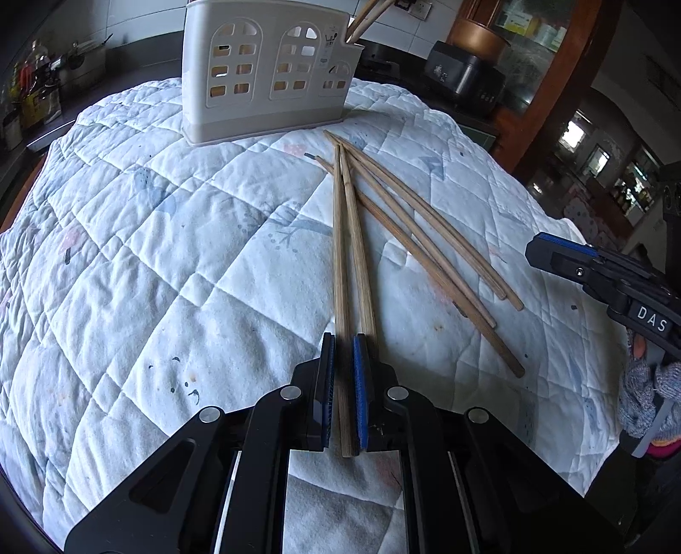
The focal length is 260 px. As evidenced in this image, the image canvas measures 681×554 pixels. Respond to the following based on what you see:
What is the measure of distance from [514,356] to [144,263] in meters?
0.249

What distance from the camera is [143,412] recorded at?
0.267ft

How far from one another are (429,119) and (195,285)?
1.599ft

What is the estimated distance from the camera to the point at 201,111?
0.175 metres

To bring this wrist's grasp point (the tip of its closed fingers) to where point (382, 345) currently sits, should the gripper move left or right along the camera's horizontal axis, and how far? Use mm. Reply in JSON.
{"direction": "right", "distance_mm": 21}

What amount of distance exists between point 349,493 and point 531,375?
0.488ft

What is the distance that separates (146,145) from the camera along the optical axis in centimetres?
18.8

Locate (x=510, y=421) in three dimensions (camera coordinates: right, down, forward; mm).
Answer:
(104, 91, 121)

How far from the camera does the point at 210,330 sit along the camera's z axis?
114mm

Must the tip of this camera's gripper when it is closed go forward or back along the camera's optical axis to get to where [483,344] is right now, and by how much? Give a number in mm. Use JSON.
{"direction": "forward", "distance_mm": 20}

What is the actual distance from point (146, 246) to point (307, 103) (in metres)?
0.218

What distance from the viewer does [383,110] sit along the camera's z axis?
0.378 metres

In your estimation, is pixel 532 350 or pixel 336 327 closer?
pixel 336 327

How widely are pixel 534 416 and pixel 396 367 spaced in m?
0.116

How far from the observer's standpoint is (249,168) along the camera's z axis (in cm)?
19.3

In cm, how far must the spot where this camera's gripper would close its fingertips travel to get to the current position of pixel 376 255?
6.7

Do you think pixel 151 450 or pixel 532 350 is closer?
pixel 151 450

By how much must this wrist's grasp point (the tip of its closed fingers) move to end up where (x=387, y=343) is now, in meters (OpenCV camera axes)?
(0.024, 0.001, 0.005)

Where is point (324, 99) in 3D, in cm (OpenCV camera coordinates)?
(-2.2, -20.1, 25.0)

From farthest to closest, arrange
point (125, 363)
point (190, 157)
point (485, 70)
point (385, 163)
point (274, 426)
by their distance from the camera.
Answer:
1. point (485, 70)
2. point (385, 163)
3. point (190, 157)
4. point (125, 363)
5. point (274, 426)

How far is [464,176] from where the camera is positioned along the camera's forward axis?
0.299m

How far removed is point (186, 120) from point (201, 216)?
0.138 metres

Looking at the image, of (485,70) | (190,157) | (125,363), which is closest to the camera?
(125,363)

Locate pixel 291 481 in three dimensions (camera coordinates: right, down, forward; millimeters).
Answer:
(-22, 88, 86)

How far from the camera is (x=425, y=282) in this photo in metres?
0.167

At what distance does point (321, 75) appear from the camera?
0.217m

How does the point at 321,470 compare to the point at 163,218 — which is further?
the point at 163,218
